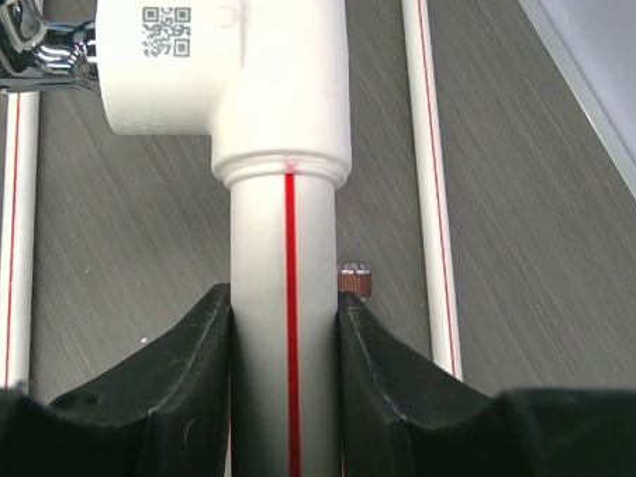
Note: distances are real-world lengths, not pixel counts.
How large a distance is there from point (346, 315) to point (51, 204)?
0.45 metres

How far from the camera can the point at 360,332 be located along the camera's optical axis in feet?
0.35

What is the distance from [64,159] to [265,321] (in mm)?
444

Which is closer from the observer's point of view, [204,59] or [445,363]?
[204,59]

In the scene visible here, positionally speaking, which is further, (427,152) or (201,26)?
(427,152)

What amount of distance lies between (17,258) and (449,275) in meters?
0.38

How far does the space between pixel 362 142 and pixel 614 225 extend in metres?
0.28

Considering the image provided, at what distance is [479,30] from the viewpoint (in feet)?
1.95

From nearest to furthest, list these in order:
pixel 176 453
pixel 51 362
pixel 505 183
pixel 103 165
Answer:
pixel 176 453, pixel 51 362, pixel 103 165, pixel 505 183

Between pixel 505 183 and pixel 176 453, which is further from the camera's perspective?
pixel 505 183

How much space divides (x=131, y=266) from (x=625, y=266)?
49.4 cm

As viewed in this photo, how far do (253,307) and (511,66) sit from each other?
55.9cm

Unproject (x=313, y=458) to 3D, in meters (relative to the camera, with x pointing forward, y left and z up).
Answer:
(0.116, 0.001, -0.046)

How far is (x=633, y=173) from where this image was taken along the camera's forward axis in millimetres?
603

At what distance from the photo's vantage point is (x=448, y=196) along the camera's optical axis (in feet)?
1.83

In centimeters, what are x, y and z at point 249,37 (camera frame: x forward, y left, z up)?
(12.4, 1.6, 4.6)

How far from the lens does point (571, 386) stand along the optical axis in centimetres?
54.7

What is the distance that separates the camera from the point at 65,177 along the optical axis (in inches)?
19.38

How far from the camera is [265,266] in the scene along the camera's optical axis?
123 mm

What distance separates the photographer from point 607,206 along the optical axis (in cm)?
58.8

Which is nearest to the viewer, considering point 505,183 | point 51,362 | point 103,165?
point 51,362

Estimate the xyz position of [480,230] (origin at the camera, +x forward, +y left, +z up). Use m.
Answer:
(0.557, -0.162, 0.008)

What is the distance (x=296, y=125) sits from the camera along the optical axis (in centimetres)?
12.3
